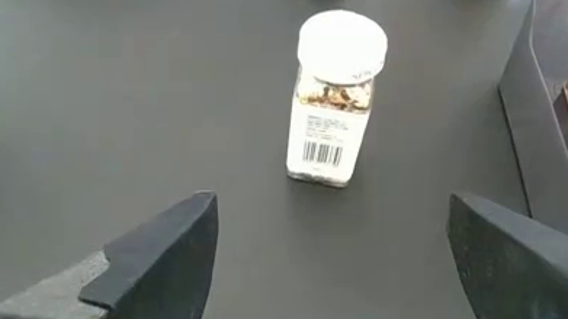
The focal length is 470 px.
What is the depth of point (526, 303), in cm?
7.7
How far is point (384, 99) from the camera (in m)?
0.36
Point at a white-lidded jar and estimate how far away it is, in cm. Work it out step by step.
Position in the image: (345, 41)
Edges: (295, 92), (370, 102)
Apparent span = √((370 - 295)² + (102 - 92)²) = 76 px
True span ≈ 4.0 cm
Depth = focal length × true span / apparent span = 470 × 4.0 / 76 = 24.7 cm
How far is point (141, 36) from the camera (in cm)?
39.1
